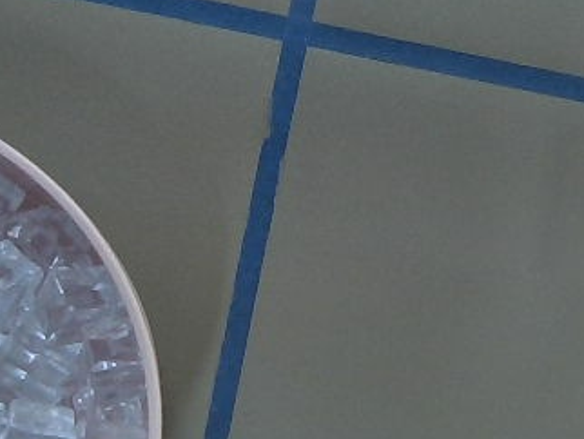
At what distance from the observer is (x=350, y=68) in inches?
13.67

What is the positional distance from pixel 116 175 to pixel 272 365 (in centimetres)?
10.1

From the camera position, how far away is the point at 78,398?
0.29m

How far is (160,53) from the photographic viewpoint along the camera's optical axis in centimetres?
35.0

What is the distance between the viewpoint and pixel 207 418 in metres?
0.35

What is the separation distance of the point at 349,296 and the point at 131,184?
10.0 cm

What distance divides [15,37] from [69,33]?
2.2 cm

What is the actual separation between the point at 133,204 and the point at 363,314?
10.5 cm

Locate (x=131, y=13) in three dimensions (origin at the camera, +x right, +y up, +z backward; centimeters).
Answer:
(-6.5, 8.3, -35.1)

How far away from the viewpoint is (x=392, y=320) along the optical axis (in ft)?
1.13

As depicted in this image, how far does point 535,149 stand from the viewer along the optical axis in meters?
0.34

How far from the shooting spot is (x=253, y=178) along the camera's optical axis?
0.35m

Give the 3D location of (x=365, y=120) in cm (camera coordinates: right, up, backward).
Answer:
(3.0, 4.0, -34.7)

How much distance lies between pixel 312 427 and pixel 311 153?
0.373 feet

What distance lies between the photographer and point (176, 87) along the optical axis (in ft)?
1.15

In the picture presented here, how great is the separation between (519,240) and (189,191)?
138 millimetres

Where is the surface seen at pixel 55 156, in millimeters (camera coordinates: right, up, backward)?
(-96, 25, -351)

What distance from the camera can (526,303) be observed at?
1.125ft
